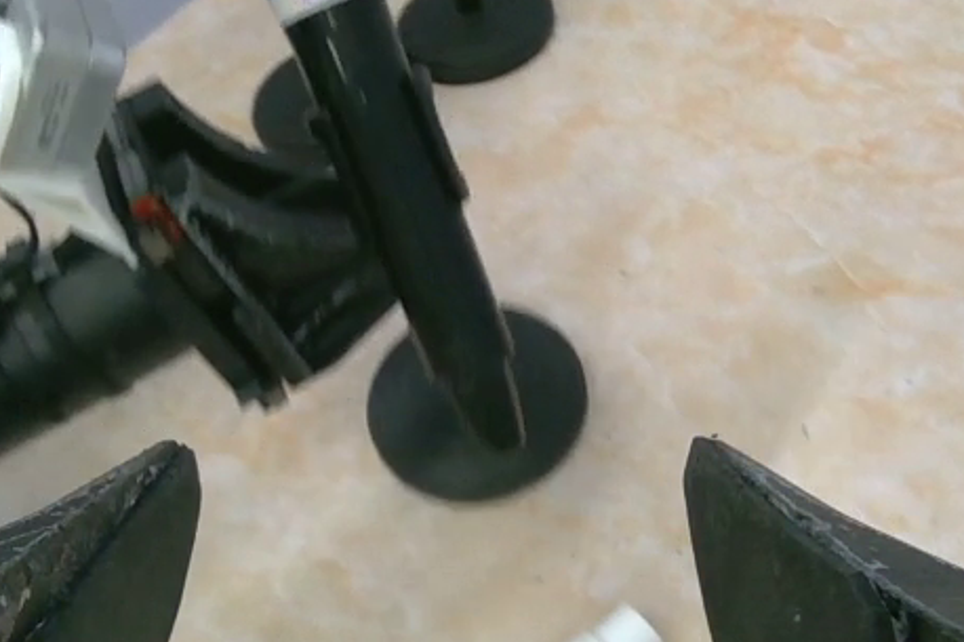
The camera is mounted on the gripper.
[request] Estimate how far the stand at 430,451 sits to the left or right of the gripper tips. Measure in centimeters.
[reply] 1.3 cm to the left
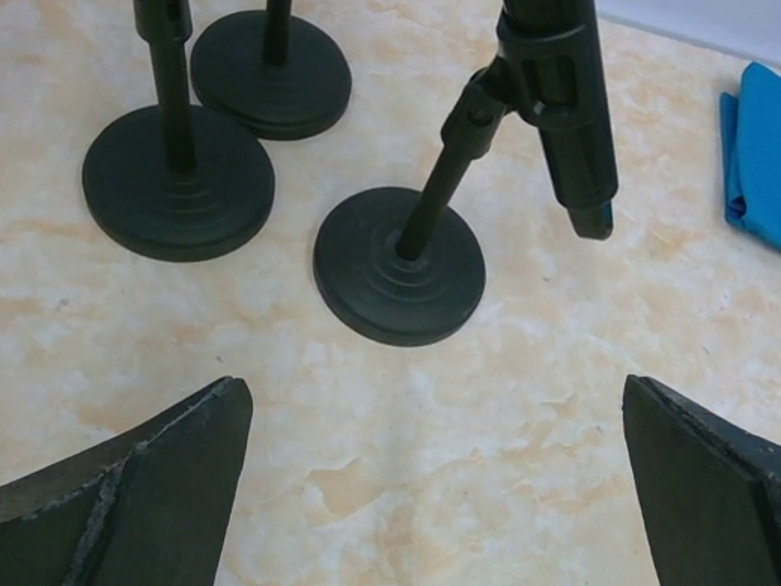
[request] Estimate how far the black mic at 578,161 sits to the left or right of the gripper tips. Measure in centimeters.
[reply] 6.4 cm to the right
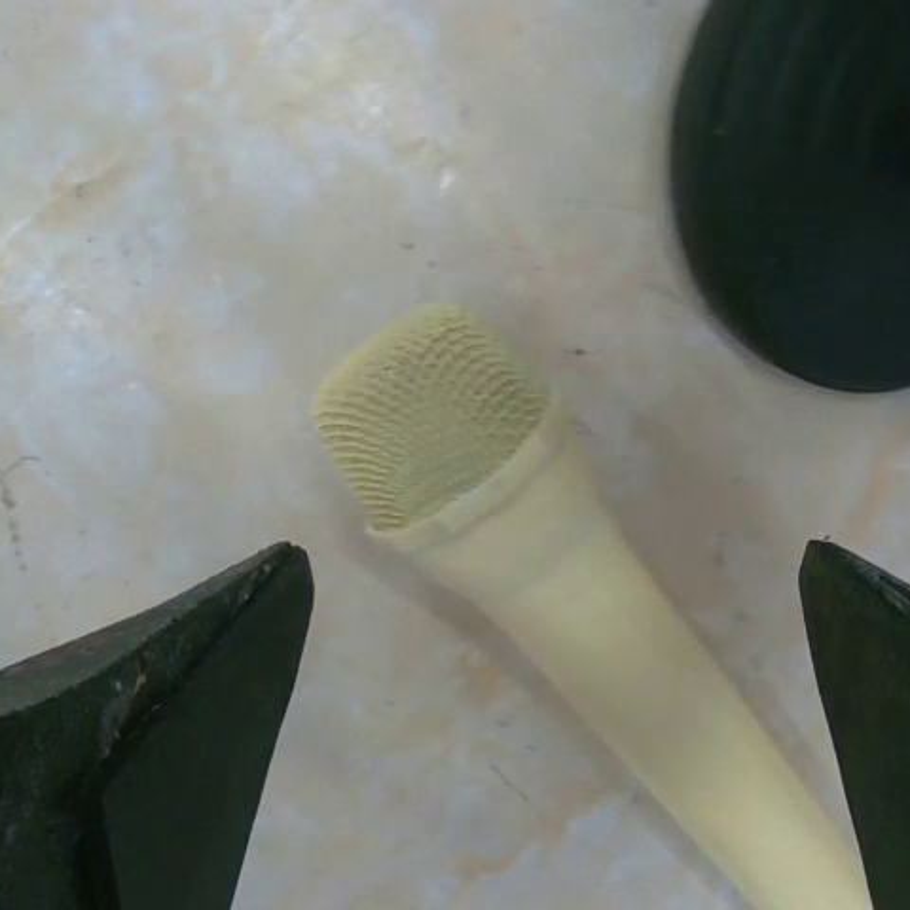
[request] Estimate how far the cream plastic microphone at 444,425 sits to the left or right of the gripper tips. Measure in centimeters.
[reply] 2.1 cm to the left
